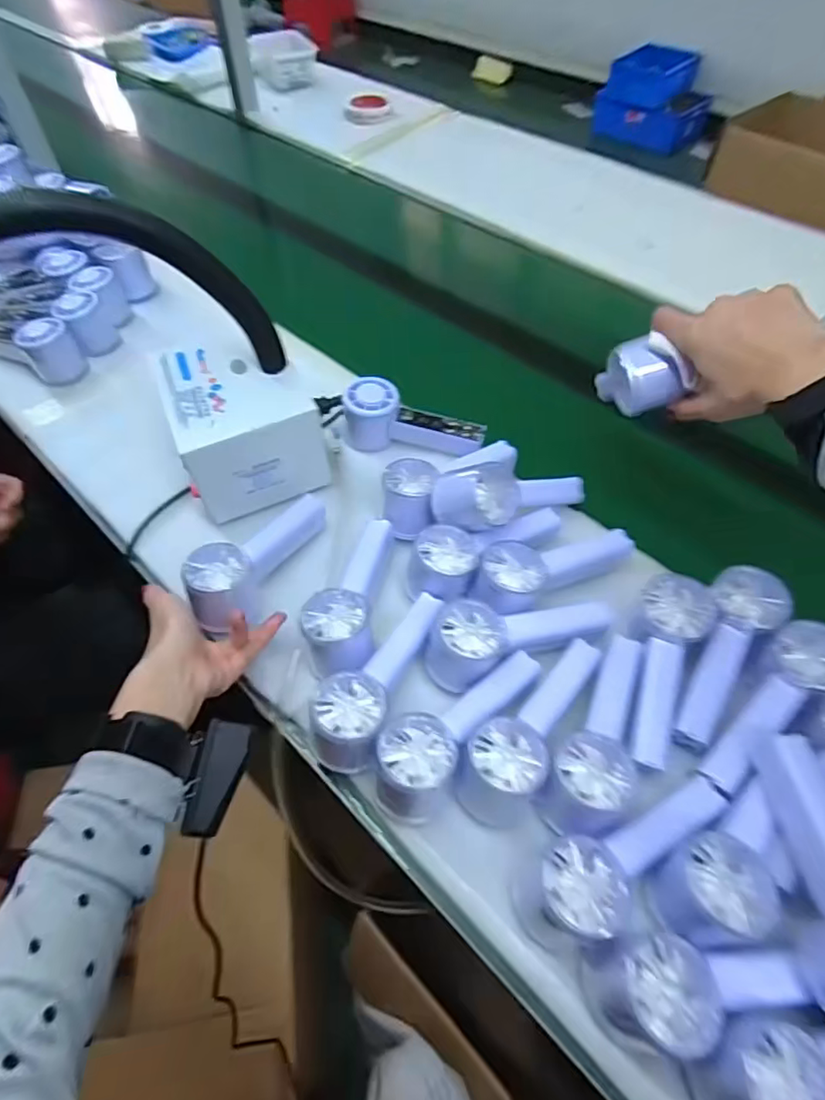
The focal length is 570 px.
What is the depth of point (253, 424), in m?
0.520
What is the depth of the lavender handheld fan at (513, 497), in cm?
51.9
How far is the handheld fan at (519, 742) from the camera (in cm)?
42.7
